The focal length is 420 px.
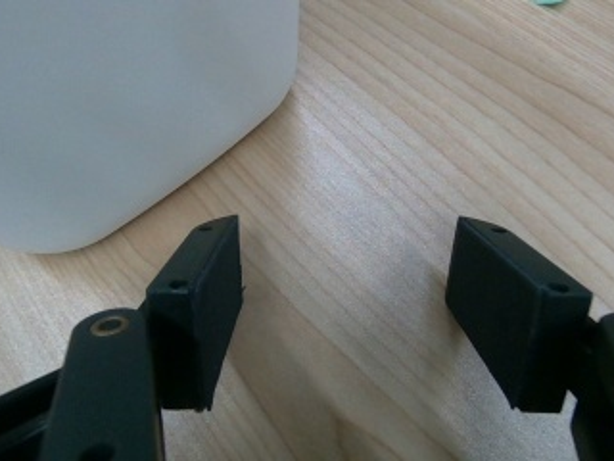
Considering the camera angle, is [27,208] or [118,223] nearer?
[27,208]

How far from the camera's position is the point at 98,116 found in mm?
73

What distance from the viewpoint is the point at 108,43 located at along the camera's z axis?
0.065 m

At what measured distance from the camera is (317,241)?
0.383ft

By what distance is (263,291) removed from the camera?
11.1 centimetres

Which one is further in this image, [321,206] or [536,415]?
[321,206]

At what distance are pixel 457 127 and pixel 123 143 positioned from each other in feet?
0.327

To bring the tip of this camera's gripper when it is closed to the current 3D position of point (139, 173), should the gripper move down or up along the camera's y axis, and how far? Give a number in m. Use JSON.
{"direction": "up", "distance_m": 0.019}

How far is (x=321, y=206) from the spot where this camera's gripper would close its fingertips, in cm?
1.7

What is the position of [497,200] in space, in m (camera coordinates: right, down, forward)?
(0.056, -0.009, 0.122)

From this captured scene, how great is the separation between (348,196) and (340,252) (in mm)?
18

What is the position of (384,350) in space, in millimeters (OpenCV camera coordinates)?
(19, 30, 104)

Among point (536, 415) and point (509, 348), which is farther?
point (536, 415)

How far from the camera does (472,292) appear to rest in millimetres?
85

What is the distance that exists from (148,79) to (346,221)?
0.212ft

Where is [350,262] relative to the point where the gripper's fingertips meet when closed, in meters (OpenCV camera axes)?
(0.004, 0.002, 0.002)

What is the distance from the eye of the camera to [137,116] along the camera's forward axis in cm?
7.9

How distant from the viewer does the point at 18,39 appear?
56 millimetres

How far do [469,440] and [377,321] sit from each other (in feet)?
0.110

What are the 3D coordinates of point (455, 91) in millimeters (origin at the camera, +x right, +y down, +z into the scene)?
(50, -46, 139)

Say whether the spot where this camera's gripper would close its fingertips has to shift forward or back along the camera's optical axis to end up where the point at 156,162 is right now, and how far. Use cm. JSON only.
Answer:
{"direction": "back", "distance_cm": 2.1}

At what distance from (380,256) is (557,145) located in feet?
0.225

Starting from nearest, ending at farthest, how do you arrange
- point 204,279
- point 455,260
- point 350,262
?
point 204,279
point 455,260
point 350,262

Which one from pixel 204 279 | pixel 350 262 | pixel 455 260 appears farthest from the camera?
pixel 350 262

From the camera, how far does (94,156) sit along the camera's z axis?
79mm

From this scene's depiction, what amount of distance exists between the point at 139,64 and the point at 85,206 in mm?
33

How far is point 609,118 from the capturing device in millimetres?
134
